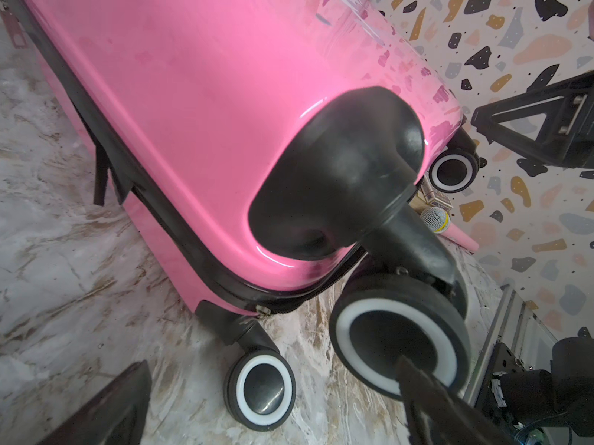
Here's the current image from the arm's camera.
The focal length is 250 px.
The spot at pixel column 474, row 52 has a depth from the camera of 22.8 in.
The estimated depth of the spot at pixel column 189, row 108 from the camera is 4.1 in.
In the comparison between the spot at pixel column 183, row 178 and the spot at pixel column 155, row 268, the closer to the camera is the spot at pixel column 183, row 178.
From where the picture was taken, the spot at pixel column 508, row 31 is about 21.2 in away.
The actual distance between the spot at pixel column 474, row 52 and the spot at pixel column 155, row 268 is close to 28.6 in.
